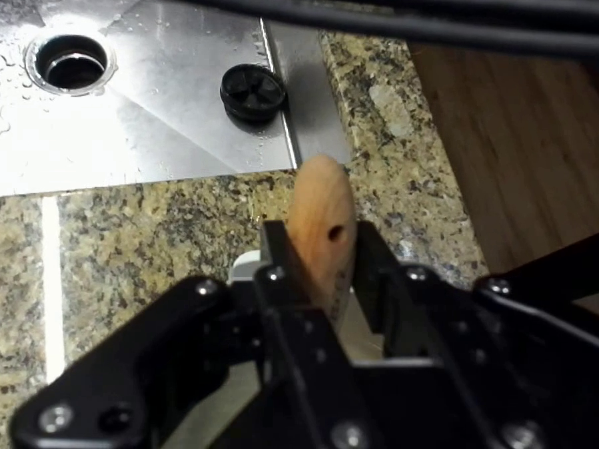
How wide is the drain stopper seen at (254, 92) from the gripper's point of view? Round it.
9 cm.
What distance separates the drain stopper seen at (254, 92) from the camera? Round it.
63 cm.
